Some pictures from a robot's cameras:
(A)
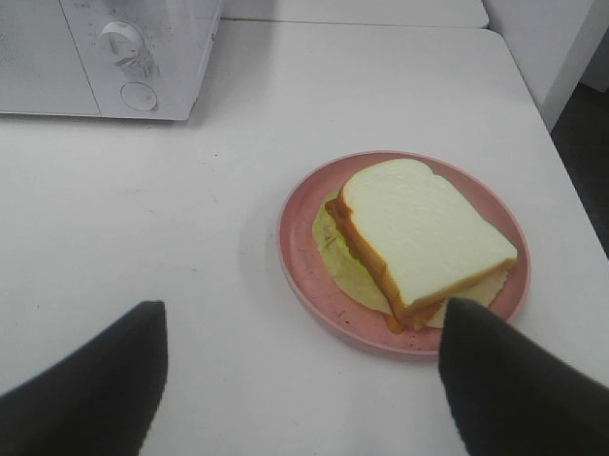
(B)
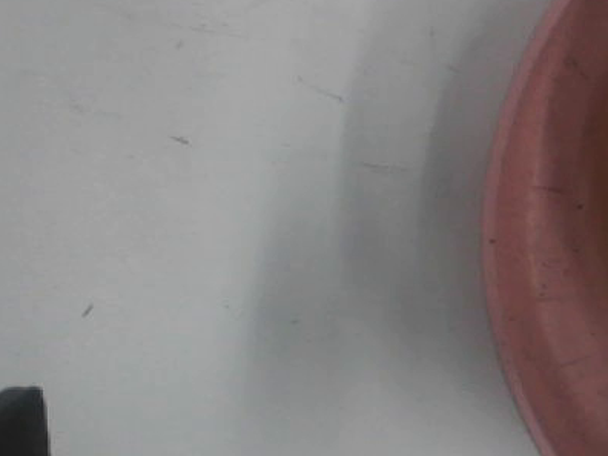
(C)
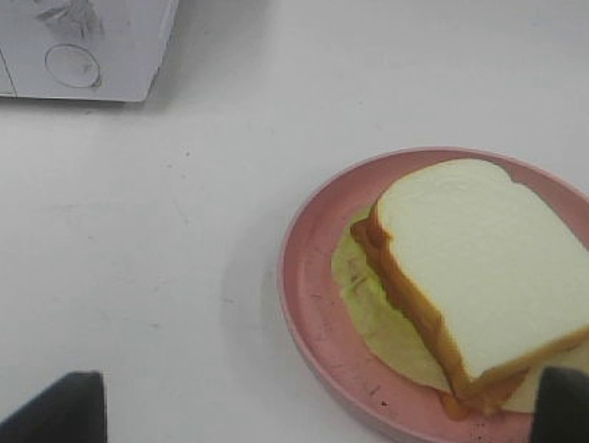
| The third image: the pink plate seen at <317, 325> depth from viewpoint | 40 cm. |
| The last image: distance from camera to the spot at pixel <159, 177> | 49 cm. |
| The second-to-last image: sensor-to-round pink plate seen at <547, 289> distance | 20 cm. |
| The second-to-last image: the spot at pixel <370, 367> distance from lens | 22 cm. |
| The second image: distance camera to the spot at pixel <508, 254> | 20 cm. |
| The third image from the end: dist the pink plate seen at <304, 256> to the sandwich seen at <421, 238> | 10 cm. |
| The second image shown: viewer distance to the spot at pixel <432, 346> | 22 cm. |
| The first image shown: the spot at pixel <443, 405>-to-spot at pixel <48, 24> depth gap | 8 cm. |
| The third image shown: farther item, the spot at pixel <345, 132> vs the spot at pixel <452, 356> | The spot at pixel <345, 132>. |
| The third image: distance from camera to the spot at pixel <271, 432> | 37 cm. |
